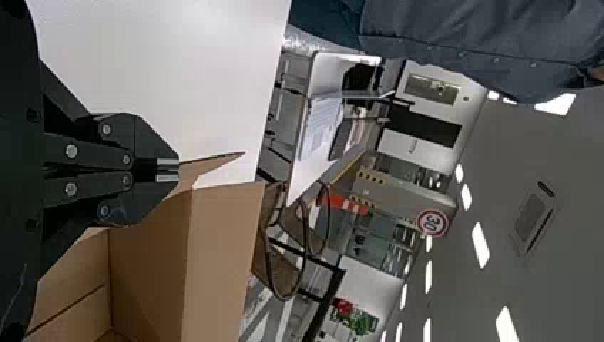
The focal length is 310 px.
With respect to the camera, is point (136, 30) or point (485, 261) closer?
point (136, 30)

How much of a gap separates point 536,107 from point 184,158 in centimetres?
585.2

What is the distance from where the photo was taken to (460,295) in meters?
5.092

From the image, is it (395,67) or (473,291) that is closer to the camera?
(473,291)

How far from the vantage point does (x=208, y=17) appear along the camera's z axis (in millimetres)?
348

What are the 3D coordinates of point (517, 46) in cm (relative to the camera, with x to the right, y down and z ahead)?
(53.3, -30.6, 75.5)

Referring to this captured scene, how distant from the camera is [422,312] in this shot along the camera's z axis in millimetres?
6943

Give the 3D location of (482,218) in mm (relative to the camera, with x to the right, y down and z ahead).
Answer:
(3158, 861, 5382)

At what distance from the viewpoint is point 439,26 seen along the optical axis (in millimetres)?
793

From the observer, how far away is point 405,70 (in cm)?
907.4

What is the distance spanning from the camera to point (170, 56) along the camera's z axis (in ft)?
1.039

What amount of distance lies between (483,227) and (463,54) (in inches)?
206.78

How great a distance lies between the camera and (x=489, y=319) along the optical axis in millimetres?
3850

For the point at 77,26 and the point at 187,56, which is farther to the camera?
the point at 187,56

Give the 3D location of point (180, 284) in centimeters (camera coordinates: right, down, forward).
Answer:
(-11.4, 10.7, 28.5)

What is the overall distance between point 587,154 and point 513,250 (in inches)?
56.11

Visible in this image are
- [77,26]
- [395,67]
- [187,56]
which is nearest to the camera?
[77,26]

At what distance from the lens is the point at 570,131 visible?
352.3 cm

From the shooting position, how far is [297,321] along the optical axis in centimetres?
508.8

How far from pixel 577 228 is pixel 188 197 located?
3.733m

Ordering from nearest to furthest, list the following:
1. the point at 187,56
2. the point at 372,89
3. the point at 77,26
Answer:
1. the point at 77,26
2. the point at 187,56
3. the point at 372,89

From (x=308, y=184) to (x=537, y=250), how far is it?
3.304m

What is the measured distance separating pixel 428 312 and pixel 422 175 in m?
4.214
